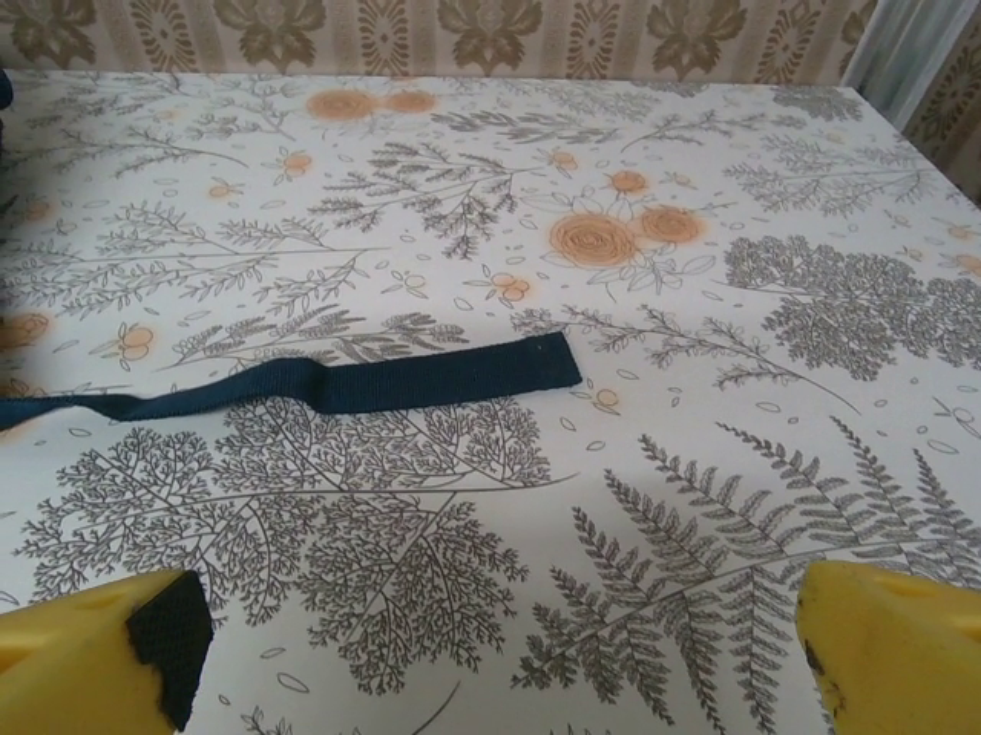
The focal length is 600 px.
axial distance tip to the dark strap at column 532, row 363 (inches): 5.2
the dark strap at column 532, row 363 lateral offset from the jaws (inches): right by 0.5
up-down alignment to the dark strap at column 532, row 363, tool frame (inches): down by 0.8
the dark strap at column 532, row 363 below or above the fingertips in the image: above
